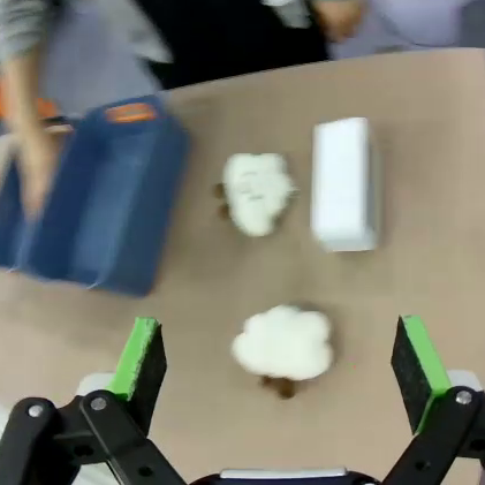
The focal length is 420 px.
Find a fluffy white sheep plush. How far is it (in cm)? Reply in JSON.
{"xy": [282, 341], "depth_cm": 39.9}
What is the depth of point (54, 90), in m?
2.733
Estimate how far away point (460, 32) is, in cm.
100.3
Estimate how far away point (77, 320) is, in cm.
58.3
